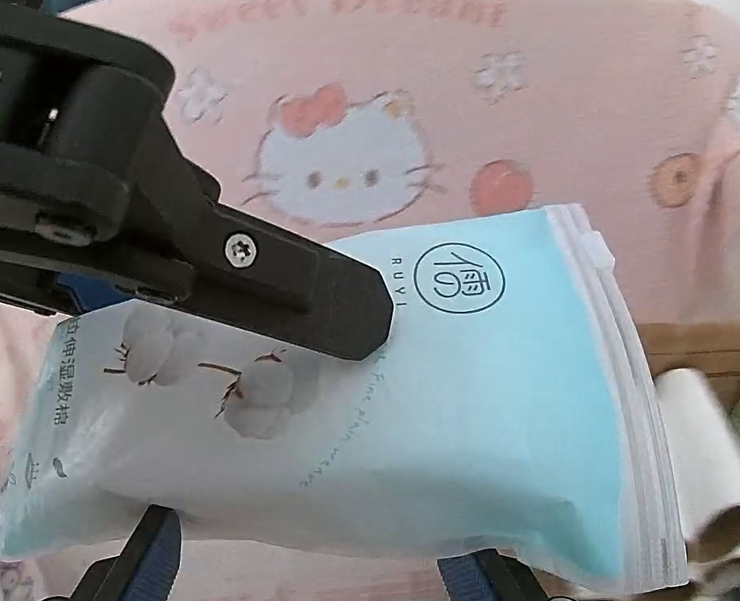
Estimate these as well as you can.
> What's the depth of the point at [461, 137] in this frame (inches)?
21.7 in
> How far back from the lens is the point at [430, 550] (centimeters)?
10.0 cm
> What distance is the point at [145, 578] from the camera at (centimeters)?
7.8 cm
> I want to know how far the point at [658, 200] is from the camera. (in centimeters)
55.0 cm
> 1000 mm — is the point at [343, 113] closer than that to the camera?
Yes
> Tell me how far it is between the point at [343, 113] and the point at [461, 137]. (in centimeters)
13.6 cm
